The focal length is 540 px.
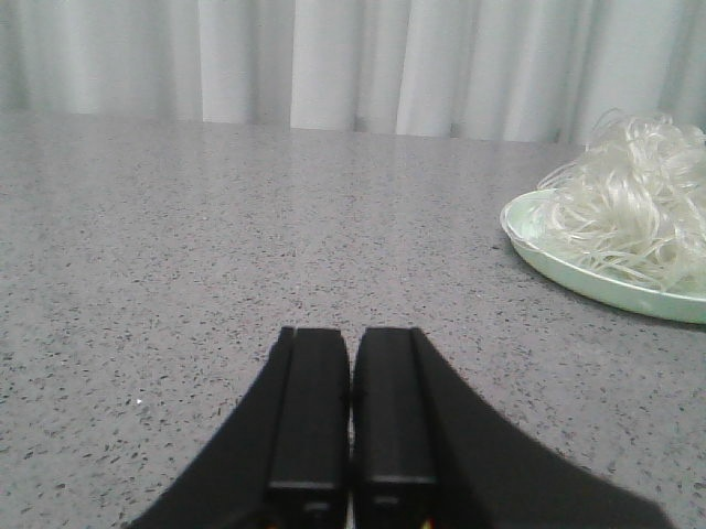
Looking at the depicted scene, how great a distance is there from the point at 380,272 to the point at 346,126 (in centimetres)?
40.9

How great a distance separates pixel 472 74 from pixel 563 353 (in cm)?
51.2

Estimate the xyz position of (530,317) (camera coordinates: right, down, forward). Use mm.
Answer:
(96, 43, 297)

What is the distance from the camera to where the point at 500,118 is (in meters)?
0.698

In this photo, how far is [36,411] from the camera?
214 mm

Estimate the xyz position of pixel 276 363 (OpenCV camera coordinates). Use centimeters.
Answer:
(-1.4, 2.2, 9.9)

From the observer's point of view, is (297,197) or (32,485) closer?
(32,485)

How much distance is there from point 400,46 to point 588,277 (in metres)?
0.460

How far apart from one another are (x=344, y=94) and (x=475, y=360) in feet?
1.649

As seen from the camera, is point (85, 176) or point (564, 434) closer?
point (564, 434)

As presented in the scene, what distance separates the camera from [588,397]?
239 millimetres

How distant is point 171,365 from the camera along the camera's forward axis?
9.62 inches

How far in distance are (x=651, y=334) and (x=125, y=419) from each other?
26.0 cm

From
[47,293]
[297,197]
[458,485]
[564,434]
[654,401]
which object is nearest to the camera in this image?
[458,485]

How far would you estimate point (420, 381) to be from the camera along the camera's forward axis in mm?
95

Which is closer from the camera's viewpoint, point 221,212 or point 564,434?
point 564,434

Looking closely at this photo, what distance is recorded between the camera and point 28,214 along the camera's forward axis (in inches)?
15.54

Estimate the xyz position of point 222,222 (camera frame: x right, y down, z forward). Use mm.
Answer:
(-97, -13, 400)

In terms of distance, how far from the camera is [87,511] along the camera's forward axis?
175 mm

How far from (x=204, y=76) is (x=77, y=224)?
1.147ft

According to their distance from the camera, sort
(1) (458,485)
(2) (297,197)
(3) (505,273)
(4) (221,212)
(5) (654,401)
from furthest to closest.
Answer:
(2) (297,197), (4) (221,212), (3) (505,273), (5) (654,401), (1) (458,485)

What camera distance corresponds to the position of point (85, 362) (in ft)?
0.800

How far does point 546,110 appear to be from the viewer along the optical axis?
69.6cm
